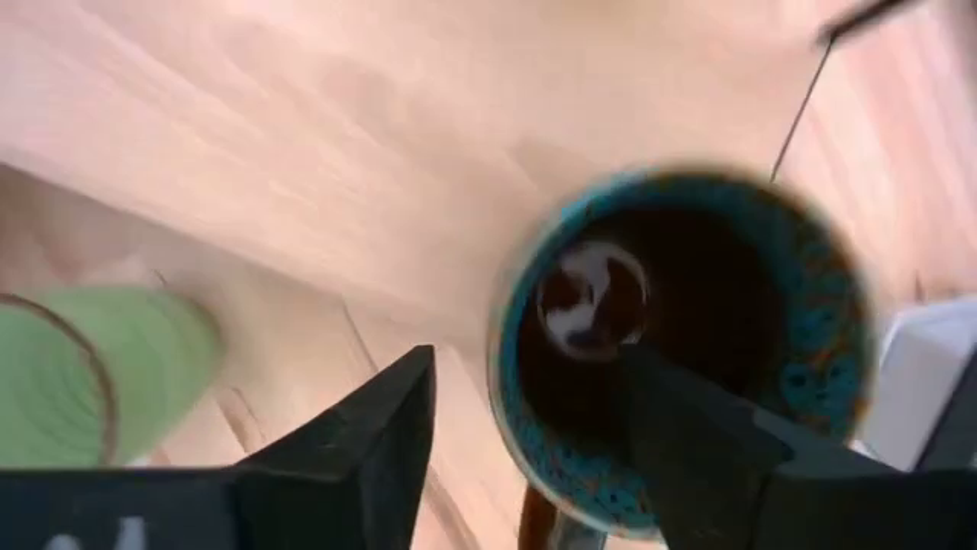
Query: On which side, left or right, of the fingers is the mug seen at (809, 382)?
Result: Right
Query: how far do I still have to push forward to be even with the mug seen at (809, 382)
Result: 1.0 in
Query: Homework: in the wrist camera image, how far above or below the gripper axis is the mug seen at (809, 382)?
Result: 0.8 in down
